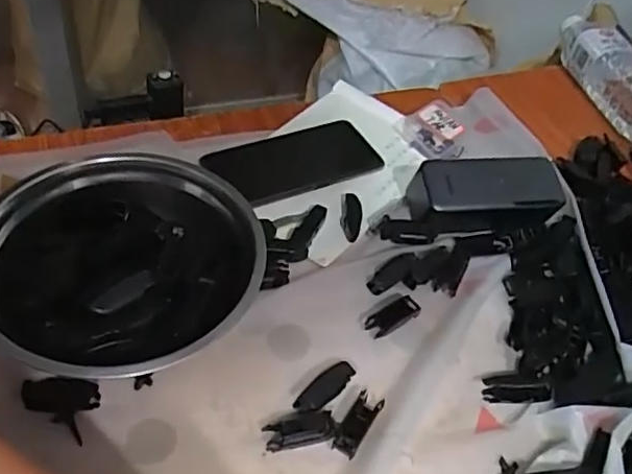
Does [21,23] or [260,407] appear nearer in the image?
[260,407]

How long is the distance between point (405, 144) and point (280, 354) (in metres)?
0.272

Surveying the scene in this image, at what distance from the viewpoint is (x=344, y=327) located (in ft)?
1.560

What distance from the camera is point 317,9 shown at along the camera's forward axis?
1216 millimetres

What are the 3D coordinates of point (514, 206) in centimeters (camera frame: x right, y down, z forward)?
(17.5, -2.7, 54.0)

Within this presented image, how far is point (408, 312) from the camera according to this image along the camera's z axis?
0.488 metres

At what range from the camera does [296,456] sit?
1.328ft

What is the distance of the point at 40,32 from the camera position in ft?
4.229

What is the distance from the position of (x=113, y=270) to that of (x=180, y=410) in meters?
0.116

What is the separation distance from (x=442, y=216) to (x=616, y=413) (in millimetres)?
201

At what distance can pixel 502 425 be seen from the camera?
17.25 inches

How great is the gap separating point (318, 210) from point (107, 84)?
1051mm

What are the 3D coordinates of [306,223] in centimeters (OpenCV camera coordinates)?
(-0.9, -1.1, 53.2)

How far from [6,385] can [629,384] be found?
1.469 ft

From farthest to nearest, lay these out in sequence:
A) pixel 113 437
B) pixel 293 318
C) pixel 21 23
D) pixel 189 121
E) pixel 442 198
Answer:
pixel 21 23 > pixel 189 121 > pixel 442 198 > pixel 293 318 > pixel 113 437

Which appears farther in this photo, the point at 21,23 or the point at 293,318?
the point at 21,23

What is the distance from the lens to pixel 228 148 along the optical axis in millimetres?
592

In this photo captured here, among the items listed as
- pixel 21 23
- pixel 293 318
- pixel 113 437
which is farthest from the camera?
pixel 21 23

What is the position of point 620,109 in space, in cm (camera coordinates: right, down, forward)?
(34.9, -14.7, 70.9)

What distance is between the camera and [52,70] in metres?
1.353

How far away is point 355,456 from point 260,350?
0.106 m

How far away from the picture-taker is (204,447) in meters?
0.399

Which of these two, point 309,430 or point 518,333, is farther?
point 518,333
